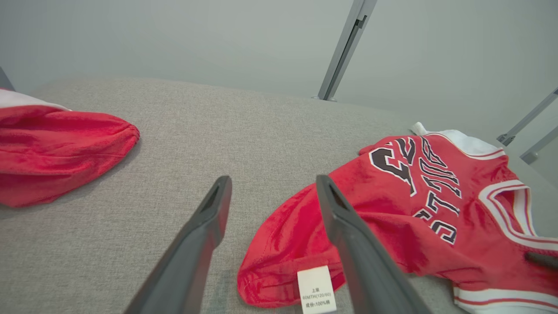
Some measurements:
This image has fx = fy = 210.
In this picture, how far from the camera is the garment at 392,205 (centimeters)?
21.2 cm

Tell me the distance from the viewpoint to the red clothing at 56,148. Give it in centimeters.
16.9 cm

Which is closer: point 80,134, point 467,36?
point 80,134

Has point 472,221 got more than 13 cm of space between it and the camera? Answer yes or no.
yes

Estimate the distance between the camera and point 374,70. Give it in centimeters.
73.3 cm

